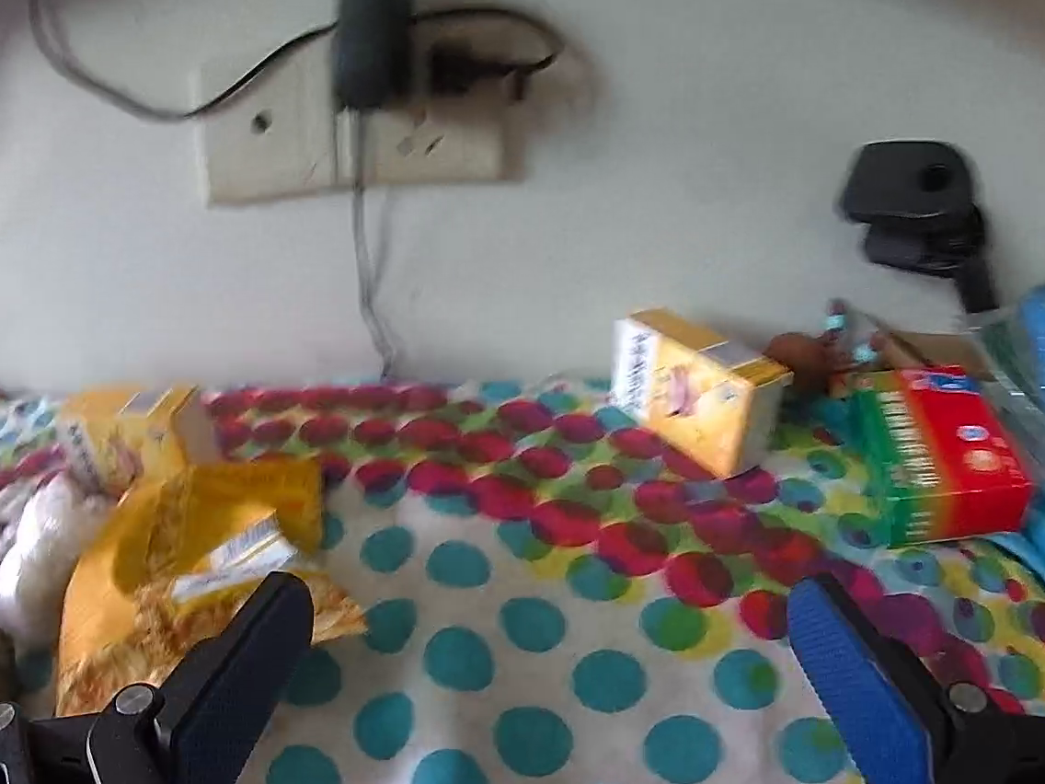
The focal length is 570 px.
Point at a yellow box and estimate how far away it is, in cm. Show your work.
Pixel: (700, 401)
Opposite edges: (664, 439), (718, 332)
Size in pixels = √((718 − 664)² + (439 − 332)²) = 120 px
True size ≈ 5.9 cm
Distance = focal length × true size / size in pixels = 570 × 5.9 / 120 = 28.0 cm
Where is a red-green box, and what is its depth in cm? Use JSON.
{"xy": [944, 456], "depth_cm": 20.8}
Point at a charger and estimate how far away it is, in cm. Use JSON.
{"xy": [369, 28], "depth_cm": 18.5}
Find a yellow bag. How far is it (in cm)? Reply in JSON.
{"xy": [203, 562], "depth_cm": 15.5}
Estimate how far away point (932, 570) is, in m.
0.195
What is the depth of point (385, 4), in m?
0.182
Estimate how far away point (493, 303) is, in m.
0.312
